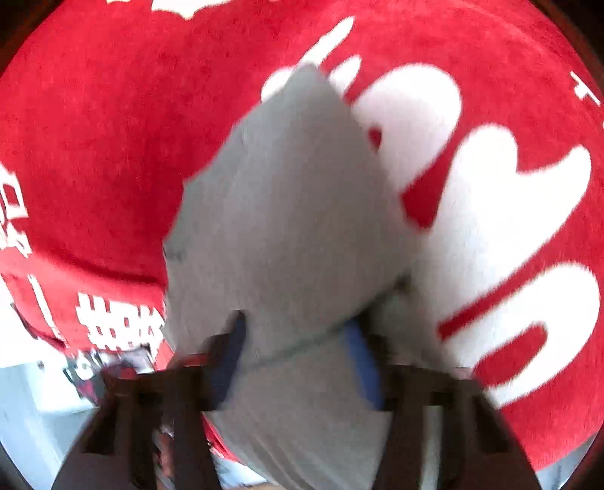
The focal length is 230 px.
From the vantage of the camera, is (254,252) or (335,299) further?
(254,252)

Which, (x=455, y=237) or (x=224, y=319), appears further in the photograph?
(x=224, y=319)

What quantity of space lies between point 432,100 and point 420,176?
0.044 metres

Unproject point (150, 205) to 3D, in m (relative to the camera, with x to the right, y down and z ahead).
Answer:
(-0.198, -0.068, 0.262)

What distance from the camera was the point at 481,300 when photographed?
0.254ft

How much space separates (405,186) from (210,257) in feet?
0.605

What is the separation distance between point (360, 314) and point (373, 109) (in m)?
0.114

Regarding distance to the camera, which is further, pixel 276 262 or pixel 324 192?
pixel 276 262

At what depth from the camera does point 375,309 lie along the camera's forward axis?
115 mm

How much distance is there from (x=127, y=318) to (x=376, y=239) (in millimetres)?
700

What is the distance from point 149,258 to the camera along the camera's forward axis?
33.8cm

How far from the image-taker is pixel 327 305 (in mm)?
134

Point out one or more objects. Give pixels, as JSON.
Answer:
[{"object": "red cloth", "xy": [94, 132]}, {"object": "pale floor", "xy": [34, 396]}]

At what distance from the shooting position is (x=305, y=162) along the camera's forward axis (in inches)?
5.35

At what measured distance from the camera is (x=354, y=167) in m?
0.116

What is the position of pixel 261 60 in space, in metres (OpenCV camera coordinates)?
(-0.035, -0.191, 0.164)

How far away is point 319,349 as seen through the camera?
0.452 ft

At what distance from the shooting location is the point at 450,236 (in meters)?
0.086
